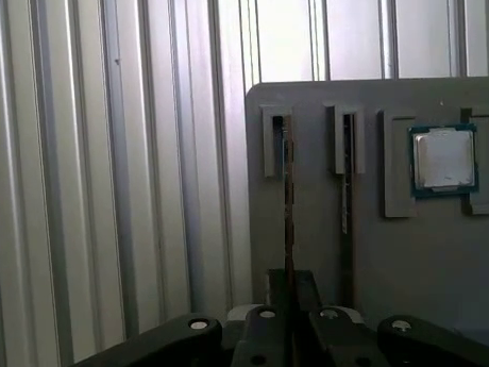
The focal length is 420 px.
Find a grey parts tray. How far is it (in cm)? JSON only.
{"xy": [451, 261], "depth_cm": 23.4}
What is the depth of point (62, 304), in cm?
24.5
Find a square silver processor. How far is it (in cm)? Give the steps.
Pixel: (443, 149)
Edges: (443, 128), (445, 190)
Size in the image = sqrt((445 - 443)^2 + (190 - 128)^2) = 62 px
Actual size: about 3.3 cm
Distance = focal length * actual size / size in the image = 420 * 3.3 / 62 = 22.4 cm
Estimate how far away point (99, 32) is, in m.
0.237
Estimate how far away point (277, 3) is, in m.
0.236
